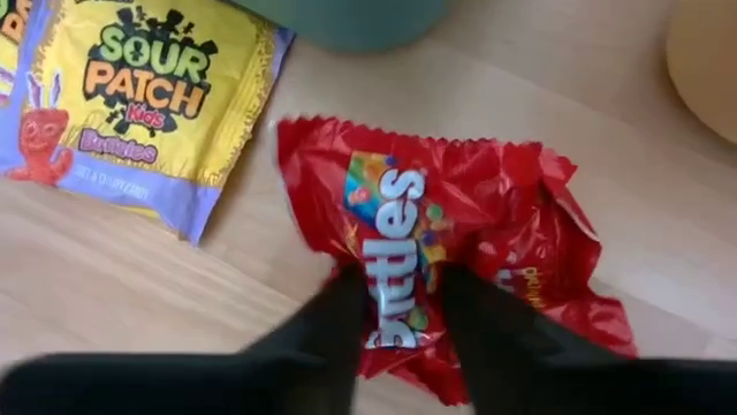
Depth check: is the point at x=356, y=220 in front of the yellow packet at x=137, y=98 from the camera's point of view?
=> Yes.
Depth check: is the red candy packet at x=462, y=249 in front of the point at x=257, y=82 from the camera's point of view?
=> Yes.
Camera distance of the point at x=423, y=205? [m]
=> 0.088 meters.
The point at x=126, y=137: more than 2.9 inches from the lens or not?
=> Yes.
